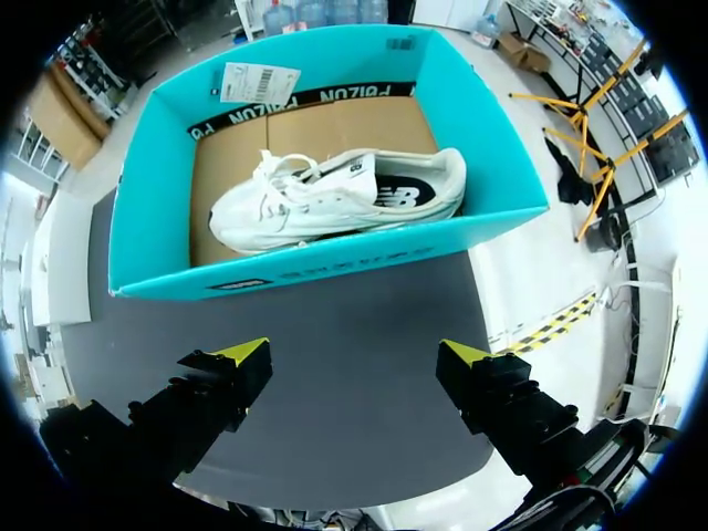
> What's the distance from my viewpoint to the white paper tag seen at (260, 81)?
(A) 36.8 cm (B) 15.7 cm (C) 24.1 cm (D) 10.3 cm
C
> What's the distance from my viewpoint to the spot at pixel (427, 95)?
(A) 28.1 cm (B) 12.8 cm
A
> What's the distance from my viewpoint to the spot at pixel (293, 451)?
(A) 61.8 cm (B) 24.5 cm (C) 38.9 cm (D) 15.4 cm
B
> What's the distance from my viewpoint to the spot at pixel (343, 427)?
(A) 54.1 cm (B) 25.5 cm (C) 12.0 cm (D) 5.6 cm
B
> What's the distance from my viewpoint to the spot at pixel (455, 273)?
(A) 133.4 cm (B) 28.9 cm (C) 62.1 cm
B
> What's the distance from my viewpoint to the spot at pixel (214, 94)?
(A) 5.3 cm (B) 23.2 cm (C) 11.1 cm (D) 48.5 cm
B
